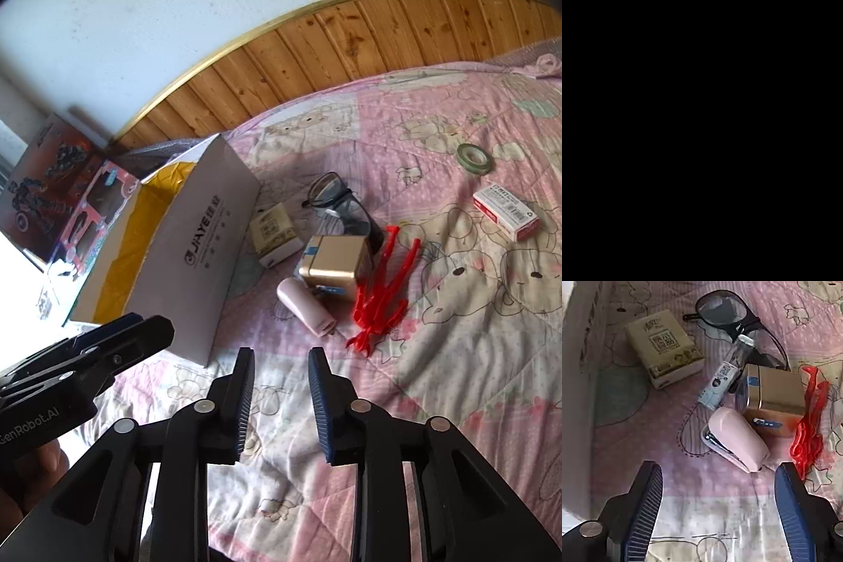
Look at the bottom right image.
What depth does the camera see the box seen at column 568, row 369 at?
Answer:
174mm.
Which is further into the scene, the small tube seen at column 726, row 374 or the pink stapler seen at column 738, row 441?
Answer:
The small tube.
